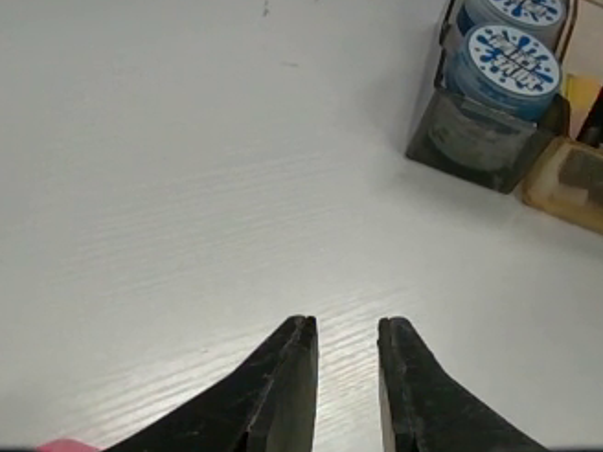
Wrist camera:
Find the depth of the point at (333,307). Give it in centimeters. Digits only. 37.4
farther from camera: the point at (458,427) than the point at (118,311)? No
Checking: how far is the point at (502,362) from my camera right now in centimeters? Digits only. 37.6
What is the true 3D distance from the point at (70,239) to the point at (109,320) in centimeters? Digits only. 4.9
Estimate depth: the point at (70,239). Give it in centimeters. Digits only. 36.5
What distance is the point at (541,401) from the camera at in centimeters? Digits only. 36.7
